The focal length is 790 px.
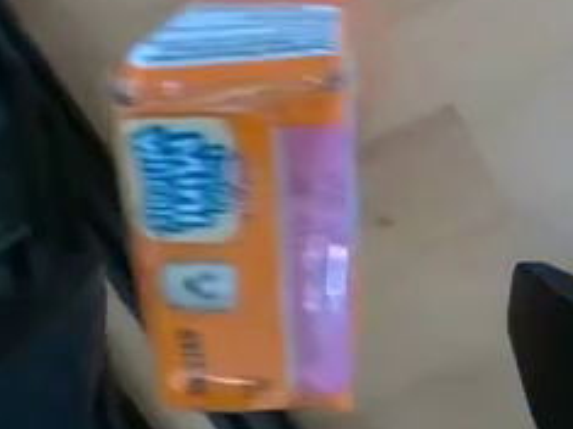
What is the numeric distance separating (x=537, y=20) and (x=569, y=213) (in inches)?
2.65

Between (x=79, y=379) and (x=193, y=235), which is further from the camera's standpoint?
(x=193, y=235)

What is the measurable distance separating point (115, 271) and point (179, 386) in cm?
12.7

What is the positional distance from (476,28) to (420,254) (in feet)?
0.265

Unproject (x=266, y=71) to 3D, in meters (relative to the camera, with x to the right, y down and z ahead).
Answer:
(-0.003, -0.023, 0.127)

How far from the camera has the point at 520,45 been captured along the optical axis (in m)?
0.244

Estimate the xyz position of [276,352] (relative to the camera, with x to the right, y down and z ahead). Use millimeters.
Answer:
(-2, 25, 144)

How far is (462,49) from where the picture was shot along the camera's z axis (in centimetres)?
24.5

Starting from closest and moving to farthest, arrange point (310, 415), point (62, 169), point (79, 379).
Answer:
point (79, 379), point (62, 169), point (310, 415)

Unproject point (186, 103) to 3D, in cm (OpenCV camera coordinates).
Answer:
(-1.6, -1.8, 12.6)

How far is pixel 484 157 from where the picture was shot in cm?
26.1

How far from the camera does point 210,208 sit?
0.435 feet

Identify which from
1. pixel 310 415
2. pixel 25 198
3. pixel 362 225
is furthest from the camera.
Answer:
pixel 310 415

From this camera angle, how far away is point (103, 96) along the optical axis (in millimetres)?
258

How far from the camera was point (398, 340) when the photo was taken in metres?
0.296

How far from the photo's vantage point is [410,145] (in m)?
0.261

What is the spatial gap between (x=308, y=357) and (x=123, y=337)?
162mm

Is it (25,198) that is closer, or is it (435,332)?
(25,198)

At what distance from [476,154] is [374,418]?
115 mm

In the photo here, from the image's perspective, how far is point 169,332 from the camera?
145 mm

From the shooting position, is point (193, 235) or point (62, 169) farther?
point (62, 169)

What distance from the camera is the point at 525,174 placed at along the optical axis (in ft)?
0.865

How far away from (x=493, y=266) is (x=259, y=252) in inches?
6.43
